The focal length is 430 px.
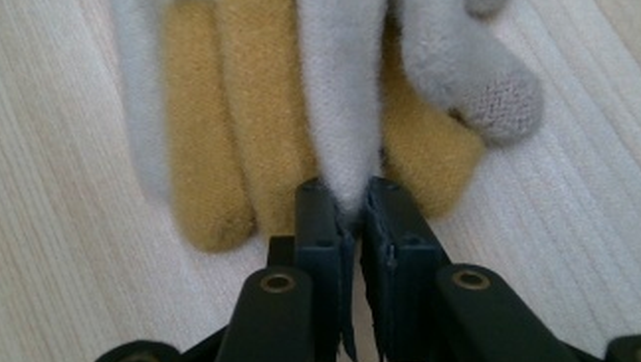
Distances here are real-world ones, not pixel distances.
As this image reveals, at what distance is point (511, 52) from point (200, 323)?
11.2 cm

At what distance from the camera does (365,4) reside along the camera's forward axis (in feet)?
0.310

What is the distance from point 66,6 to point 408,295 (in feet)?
0.424

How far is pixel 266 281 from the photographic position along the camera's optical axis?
6.8cm

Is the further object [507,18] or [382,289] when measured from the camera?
[507,18]

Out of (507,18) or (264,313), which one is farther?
(507,18)

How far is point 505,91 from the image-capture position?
10.9 cm

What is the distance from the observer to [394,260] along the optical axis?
0.071 m

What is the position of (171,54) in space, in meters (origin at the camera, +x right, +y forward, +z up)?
(-0.040, 0.113, 0.034)

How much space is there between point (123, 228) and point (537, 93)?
11.9cm

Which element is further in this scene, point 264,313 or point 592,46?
point 592,46

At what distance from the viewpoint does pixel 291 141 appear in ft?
0.307

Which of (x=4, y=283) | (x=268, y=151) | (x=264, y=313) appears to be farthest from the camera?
(x=4, y=283)

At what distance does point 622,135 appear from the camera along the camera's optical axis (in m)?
0.116

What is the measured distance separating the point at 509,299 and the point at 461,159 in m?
0.047

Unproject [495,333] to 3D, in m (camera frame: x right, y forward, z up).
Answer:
(0.023, 0.057, -0.020)

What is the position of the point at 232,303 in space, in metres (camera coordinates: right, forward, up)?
(-0.024, 0.118, -0.034)

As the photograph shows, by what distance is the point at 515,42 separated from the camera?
119 mm

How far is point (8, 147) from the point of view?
125 mm

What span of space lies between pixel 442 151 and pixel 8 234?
124 millimetres

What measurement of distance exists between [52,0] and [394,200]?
0.121m

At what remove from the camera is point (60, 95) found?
12.6 centimetres

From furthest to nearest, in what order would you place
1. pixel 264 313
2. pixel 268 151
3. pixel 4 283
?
pixel 4 283 → pixel 268 151 → pixel 264 313
